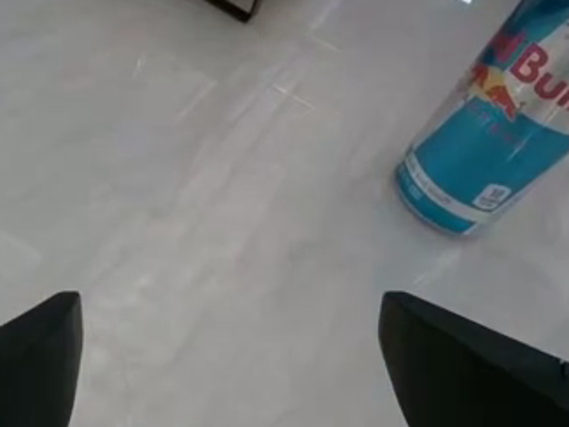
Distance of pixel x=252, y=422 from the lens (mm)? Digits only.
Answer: 174
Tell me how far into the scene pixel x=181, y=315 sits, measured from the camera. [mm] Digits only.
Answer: 187
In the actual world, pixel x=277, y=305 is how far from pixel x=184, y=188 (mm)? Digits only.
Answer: 60
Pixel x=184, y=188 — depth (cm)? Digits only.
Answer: 22.7
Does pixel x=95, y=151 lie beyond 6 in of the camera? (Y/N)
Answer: Y
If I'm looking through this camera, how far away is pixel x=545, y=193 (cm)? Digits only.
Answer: 34.0
